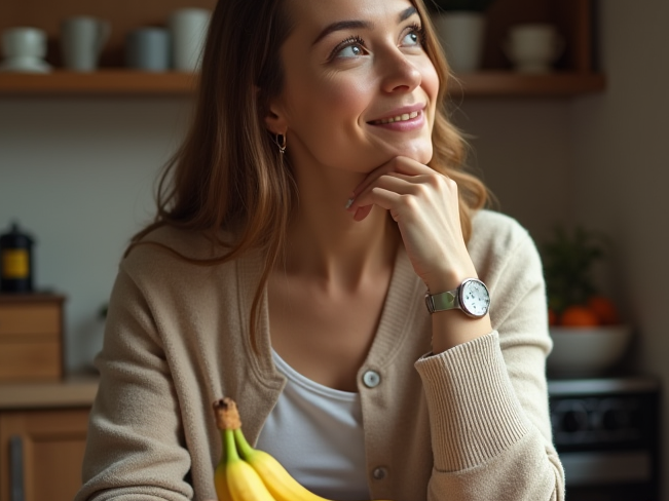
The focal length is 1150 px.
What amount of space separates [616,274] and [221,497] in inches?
82.9

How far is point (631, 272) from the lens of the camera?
2939 mm

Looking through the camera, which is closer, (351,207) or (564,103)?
(351,207)

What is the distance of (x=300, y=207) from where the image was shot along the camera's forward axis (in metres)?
1.82

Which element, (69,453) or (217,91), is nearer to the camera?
(217,91)

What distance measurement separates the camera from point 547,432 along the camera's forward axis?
151 cm

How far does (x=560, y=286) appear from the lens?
2936mm

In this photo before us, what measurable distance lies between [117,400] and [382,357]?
1.21ft

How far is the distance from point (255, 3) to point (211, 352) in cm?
53

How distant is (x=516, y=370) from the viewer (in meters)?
1.56

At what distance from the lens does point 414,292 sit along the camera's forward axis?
1684mm

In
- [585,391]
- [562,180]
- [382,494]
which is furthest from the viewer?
[562,180]

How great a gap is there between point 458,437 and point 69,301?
2076mm

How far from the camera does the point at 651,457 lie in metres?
2.75

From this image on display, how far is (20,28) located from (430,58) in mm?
1726

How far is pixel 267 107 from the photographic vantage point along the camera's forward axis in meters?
1.80

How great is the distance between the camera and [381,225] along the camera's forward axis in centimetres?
177

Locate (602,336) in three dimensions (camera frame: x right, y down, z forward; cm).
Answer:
(66, 21, 279)

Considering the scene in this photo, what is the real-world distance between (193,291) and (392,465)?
374mm

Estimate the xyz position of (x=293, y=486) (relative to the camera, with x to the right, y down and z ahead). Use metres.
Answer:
(-0.04, 0.25, 1.21)

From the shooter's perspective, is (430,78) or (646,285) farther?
(646,285)

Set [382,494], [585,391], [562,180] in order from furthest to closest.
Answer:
1. [562,180]
2. [585,391]
3. [382,494]

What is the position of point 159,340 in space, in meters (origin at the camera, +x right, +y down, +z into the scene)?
(-0.24, 0.12, 1.60)
